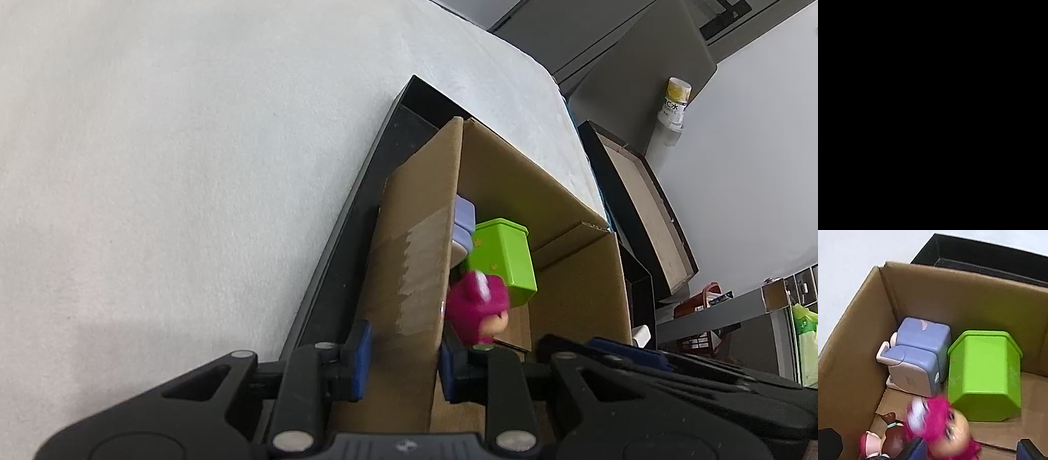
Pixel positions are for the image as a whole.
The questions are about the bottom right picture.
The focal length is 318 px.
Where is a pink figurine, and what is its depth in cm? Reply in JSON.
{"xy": [945, 428], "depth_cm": 19.1}
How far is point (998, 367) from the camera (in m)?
0.210
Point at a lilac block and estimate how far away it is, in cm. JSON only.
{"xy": [919, 353], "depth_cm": 22.2}
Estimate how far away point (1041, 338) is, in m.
0.221
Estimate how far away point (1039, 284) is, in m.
0.320
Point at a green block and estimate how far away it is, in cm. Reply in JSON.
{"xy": [986, 379], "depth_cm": 20.6}
